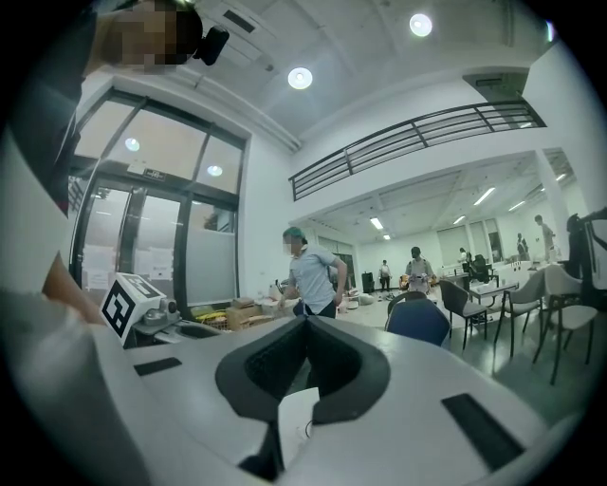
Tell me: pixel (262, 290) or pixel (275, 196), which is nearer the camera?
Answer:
Pixel (262, 290)
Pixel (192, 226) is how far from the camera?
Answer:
~2.3 m
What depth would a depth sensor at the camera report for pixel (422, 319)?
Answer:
~0.8 m
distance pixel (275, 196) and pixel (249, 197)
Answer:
~0.8 m
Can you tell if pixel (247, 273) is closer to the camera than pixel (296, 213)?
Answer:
Yes
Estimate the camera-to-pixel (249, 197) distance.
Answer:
~3.0 m
